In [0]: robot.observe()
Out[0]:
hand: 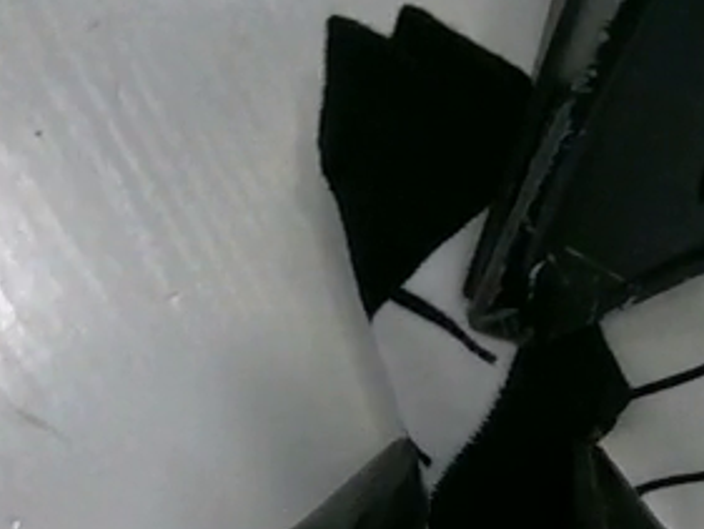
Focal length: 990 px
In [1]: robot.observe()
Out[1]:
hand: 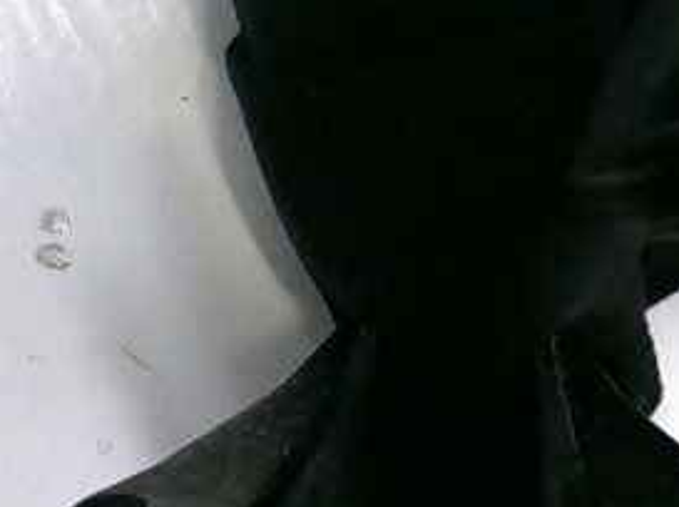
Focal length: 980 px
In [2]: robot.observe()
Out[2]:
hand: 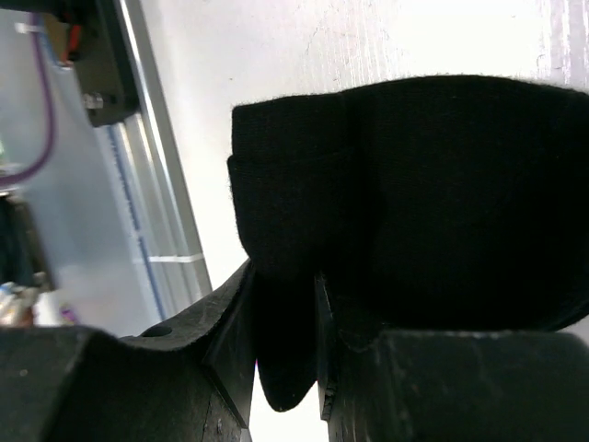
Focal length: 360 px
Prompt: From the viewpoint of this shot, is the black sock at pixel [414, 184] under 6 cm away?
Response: no

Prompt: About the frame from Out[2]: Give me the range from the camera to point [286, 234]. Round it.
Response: 12 cm

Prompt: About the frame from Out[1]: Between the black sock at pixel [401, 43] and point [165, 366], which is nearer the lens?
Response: the black sock at pixel [401, 43]

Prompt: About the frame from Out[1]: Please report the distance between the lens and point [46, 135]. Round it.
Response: 15 cm

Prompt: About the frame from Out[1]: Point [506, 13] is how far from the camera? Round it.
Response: 11 cm

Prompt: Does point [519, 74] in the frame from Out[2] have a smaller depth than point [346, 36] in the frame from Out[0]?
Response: yes

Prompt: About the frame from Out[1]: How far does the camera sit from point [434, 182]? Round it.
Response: 12 cm

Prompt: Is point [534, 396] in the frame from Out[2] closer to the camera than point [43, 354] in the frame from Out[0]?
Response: yes

